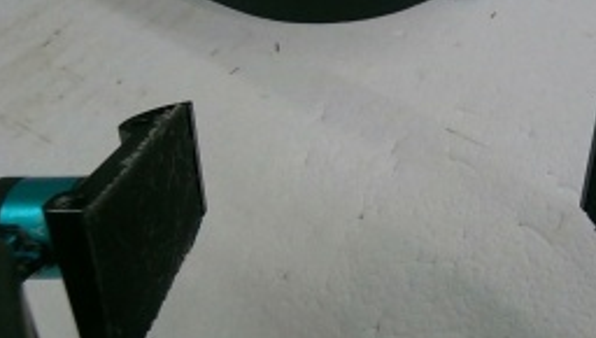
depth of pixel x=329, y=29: 20.1 cm
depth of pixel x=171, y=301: 14.2 cm
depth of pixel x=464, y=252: 13.7 cm
